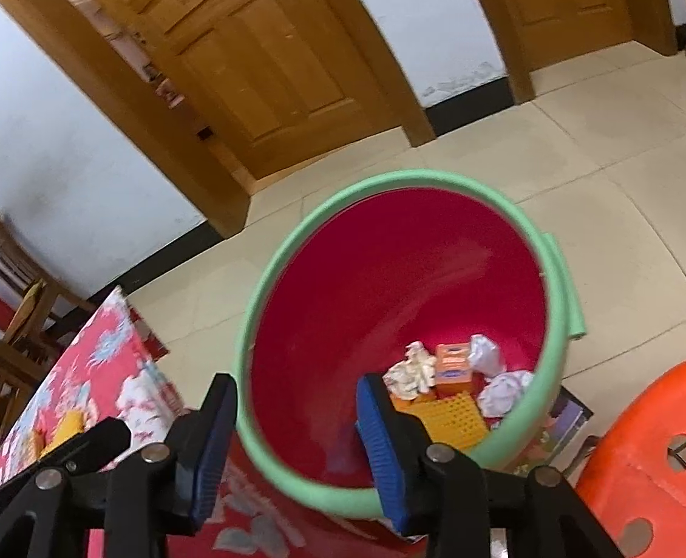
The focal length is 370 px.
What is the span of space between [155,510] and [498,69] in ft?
4.675

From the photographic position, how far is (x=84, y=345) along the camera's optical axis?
1.377ft

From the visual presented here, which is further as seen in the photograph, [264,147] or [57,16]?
[264,147]

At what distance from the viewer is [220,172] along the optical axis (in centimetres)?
154.9

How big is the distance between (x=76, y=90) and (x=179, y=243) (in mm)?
850

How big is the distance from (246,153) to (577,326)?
1707mm

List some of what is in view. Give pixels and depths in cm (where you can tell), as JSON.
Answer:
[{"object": "orange perforated stool", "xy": [683, 462]}, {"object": "orange box", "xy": [455, 368], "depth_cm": 39.5}]

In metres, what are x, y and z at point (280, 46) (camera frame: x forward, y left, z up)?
(1.233, 0.212, 0.904)

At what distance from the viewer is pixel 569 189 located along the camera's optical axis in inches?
33.85

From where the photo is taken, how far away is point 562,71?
45.51 inches

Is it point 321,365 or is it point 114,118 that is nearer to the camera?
point 321,365

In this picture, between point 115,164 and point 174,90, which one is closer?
point 115,164

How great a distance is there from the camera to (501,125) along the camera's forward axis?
114.5 centimetres

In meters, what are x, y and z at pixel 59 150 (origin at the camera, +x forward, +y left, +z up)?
(1.158, 1.159, 0.556)

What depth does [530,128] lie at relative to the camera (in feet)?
3.509

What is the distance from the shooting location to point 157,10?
42.67 inches

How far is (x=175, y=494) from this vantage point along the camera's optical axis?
6.5 centimetres

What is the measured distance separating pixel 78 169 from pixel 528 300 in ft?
5.446
